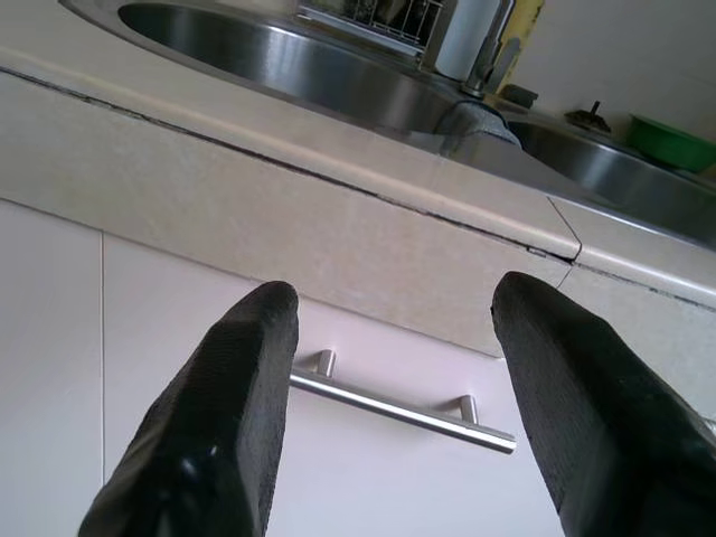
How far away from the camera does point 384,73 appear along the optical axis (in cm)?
63.1

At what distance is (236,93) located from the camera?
9.71 inches

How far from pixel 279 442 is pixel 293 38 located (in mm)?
645

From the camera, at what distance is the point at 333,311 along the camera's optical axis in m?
0.253

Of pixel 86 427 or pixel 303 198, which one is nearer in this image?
pixel 303 198

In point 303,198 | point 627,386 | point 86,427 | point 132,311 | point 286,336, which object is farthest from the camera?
point 86,427

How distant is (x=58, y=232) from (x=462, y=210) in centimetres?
22.1

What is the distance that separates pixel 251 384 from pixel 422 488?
0.310 metres

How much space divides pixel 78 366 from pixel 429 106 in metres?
0.487

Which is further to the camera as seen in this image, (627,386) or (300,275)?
(300,275)

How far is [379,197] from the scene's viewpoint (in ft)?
0.703

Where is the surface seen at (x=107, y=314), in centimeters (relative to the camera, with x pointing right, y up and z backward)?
(-15.9, -3.3, -28.8)

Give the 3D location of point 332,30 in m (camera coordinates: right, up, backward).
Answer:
(-0.035, 0.333, -0.650)

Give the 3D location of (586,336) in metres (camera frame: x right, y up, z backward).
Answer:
(0.037, -0.012, -0.072)

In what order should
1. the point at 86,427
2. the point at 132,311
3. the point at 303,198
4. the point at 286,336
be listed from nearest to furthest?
1. the point at 286,336
2. the point at 303,198
3. the point at 132,311
4. the point at 86,427

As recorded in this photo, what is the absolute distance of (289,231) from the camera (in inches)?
8.88

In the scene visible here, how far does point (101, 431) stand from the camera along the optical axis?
35.9cm

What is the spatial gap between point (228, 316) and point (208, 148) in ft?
0.485

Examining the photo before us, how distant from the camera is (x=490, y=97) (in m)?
0.673

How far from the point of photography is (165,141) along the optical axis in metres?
0.209

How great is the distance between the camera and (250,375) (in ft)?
0.208

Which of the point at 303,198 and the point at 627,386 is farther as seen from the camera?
the point at 303,198

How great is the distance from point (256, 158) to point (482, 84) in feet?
1.623
